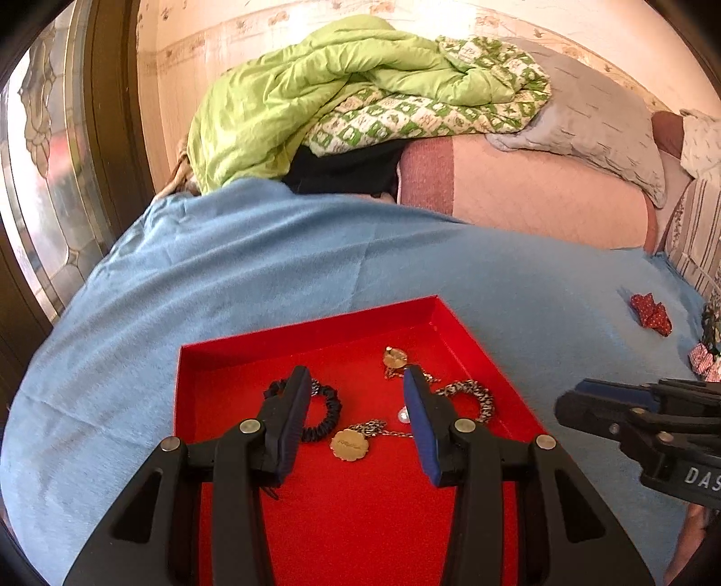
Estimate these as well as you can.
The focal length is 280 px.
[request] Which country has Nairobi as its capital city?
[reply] Nairobi is the capital city of Kenya.
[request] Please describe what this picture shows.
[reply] A black robotic gripper is positioned over a shallow tray containing hair ties and jewellery on a cloth-covered bed, with bedding and cushions piled in the background.
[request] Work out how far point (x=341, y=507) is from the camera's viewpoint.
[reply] approx. 14.0 cm
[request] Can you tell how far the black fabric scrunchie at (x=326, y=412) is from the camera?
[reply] approx. 19.2 cm
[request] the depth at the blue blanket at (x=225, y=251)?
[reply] approx. 33.8 cm
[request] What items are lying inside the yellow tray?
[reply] The tray is red; it holds hair ties and jewellery.
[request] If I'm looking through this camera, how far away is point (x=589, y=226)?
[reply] approx. 46.8 cm
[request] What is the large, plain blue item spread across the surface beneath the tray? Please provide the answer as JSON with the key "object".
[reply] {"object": "bed sheet or blanket"}
